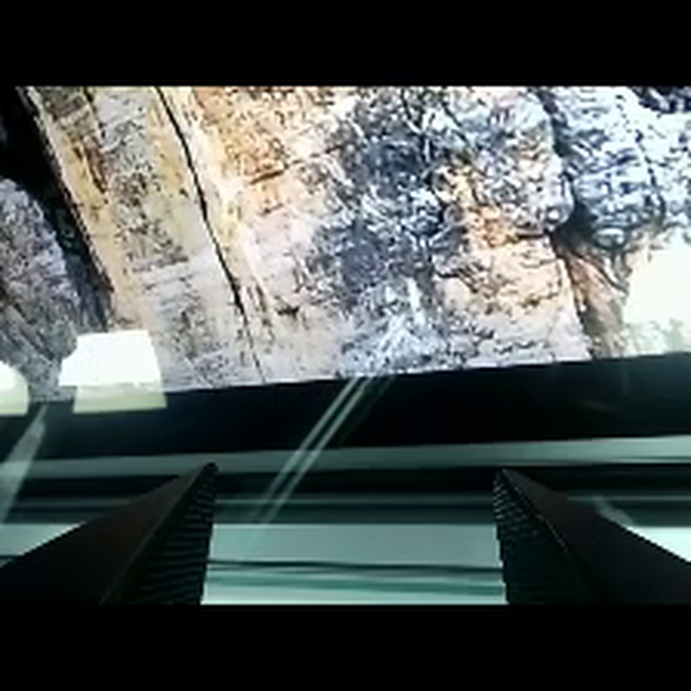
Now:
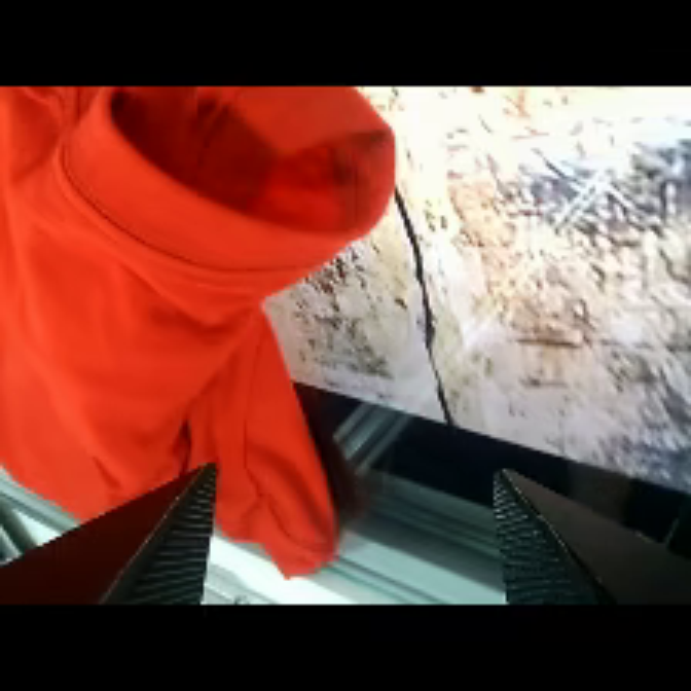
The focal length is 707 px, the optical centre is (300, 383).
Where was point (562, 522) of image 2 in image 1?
on the gripper
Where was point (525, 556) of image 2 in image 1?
on the gripper
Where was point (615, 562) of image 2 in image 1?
on the gripper
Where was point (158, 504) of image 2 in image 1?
on the gripper
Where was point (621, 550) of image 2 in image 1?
on the gripper
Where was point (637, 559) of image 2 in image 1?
on the gripper
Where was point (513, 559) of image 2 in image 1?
on the gripper
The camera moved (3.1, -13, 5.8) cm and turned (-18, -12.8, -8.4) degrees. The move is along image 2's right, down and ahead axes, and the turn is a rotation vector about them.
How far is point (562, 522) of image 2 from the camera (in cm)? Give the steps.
Match in image 1: it moves with the camera, so can't triangulate
Depth ≈ 13.0 cm
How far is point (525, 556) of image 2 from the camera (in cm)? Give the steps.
Match in image 1: it moves with the camera, so can't triangulate
Depth ≈ 14.6 cm
